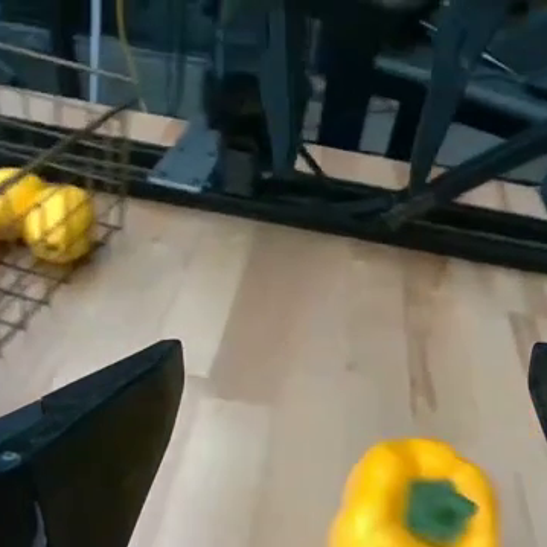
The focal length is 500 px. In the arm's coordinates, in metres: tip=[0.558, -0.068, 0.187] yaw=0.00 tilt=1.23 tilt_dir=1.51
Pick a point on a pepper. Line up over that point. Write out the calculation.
Pepper: pixel (415, 492)
Going straight down, the gripper lands: below the image
Error right in the image ≈ 0.054 m
Error up in the image ≈ 0.035 m
Image right, in the arm's axes = (cos(yaw), sin(yaw)) = (cos(0.00), sin(0.00)) = (1.000, 0.000)
Image up, in the arm's axes = (-sin(yaw), cos(yaw)) = (0.000, 1.000)
Move = error right × image right + error up × image up = 0.054 × (1.000, 0.000) + 0.035 × (0.000, 1.000) = (0.054, 0.035) m
Target = tip + move = (0.558, -0.068) + (0.054, 0.035) = (0.612, -0.033) m
Distance to move = √(0.054² + 0.035²) = 0.064 m
Lined up to begin with (within 0.02 m)? 0.064 ≥ 0.02, so no
